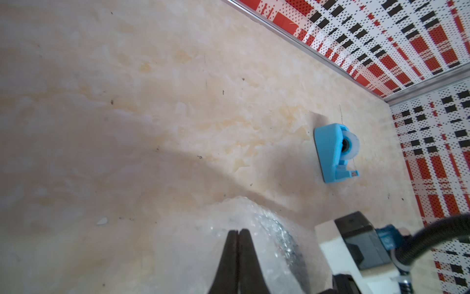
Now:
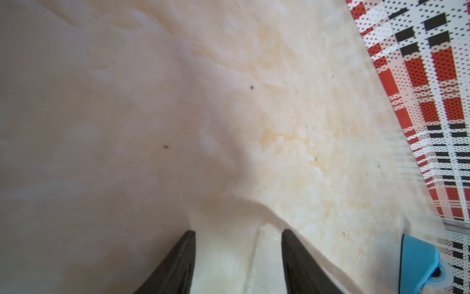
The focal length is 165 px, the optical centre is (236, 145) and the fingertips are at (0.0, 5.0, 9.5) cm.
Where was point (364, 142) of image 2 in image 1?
[207, 63]
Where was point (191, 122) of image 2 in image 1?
out of view
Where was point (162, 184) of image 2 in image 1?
out of view
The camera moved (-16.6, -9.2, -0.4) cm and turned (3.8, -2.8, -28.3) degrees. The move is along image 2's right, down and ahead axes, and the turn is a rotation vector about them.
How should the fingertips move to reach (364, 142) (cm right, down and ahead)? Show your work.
Match in image 1: (207, 63)
Lens distortion: small
With the camera's turn undone = (207, 63) rotated by (-3.8, 2.8, 28.3) degrees = (254, 74)
Parallax in x = 254 - 364 = -110 px
Pixels from centre = 254 - 236 = 18 px
Depth = (focal length × move right - pixels from centre × move ahead) / parallax = (165 × (-16.6) - 18 × (-0.4)) / (-110) = (-2739 - (-7.2)) / (-110) = -2731.8 / (-110) = 24.8 cm
Right of the camera ≈ 19.4 cm
Down from the camera ≈ -0.4 cm
From the fingertips = (right, down, depth) - fingertips = (19.4, -0.4, 24.8) - (0.0, 5.0, 9.5) = (19.4, -5.4, 15.3) cm
If I closed now, would that point be between the fingertips? no
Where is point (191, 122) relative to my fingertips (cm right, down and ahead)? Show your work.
Match in image 1: out of view, so can't triangulate
Depth by eye ≈ 10.1 cm
Right of the camera = (x - centre x) × depth / focal length = (191 - 236) × 10.1 / 165 = -2.8 cm
Down from the camera = (y - centre y) × depth / focal length = (122 - 145) × 10.1 / 165 = -1.4 cm
From the fingertips = (right, down, depth) - fingertips = (-2.8, -1.4, 10.1) - (0.0, 5.0, 9.5) = (-2.8, -6.4, 0.6) cm
If I closed now, would that point be between the fingertips? no
